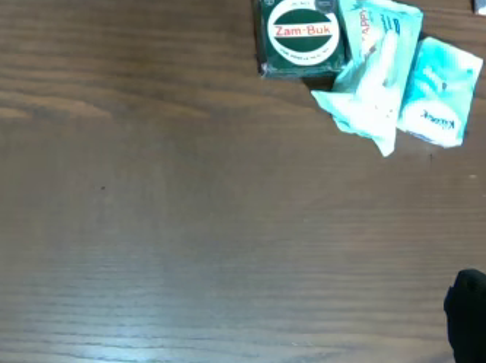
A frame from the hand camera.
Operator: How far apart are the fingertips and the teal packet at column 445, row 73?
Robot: I'd put it at 33.2 centimetres.
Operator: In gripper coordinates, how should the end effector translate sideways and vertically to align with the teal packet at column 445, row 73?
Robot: The in-plane displacement from the gripper axis to the teal packet at column 445, row 73 amounts to 17.9 centimetres to the right and 4.8 centimetres down.
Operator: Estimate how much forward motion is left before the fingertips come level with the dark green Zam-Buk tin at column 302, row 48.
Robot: The dark green Zam-Buk tin at column 302, row 48 is 28.1 centimetres ahead.
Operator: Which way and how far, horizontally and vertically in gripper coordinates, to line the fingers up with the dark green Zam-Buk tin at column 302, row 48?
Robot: The in-plane displacement from the gripper axis to the dark green Zam-Buk tin at column 302, row 48 amounts to 6.8 centimetres to the right and 3.0 centimetres down.
